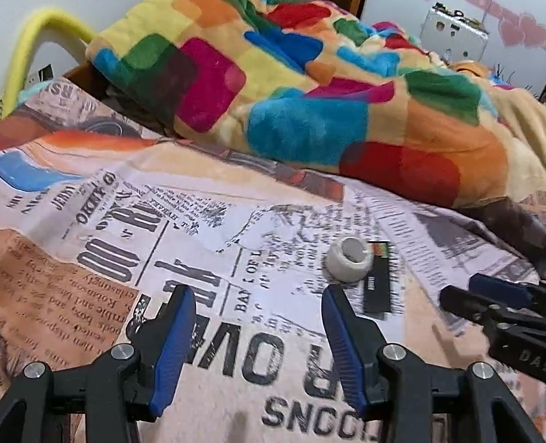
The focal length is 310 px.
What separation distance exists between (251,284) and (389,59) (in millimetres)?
557

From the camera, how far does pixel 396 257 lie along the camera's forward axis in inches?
11.37

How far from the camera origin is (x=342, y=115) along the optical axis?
39.1 cm

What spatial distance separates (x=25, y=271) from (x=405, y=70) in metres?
0.664

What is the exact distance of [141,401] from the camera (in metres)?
0.065

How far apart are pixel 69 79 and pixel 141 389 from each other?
2.001 feet

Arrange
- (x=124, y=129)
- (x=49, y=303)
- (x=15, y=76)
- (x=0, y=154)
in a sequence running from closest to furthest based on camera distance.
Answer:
(x=49, y=303) < (x=0, y=154) < (x=124, y=129) < (x=15, y=76)

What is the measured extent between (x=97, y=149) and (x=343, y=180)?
0.316 m

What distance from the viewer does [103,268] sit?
23.8 cm

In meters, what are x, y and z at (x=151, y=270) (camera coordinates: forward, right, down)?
(0.245, -0.101, 0.042)

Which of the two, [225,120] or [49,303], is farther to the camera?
[225,120]

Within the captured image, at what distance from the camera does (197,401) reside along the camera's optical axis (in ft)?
0.609

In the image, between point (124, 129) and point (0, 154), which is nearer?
point (0, 154)

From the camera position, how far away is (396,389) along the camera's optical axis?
0.067 metres

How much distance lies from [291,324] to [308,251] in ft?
0.239

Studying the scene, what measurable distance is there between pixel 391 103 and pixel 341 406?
1.176ft

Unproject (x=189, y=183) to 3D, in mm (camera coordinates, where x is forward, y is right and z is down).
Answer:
(315, -87, -40)

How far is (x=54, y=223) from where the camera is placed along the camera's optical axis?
24.4 centimetres

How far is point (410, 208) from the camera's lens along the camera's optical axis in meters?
0.351

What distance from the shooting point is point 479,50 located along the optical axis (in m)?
1.216

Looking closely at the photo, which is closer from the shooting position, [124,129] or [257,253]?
[257,253]

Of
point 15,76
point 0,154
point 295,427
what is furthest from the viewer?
point 15,76

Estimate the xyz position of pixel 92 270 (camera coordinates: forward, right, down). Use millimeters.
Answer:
(234, -155, 44)
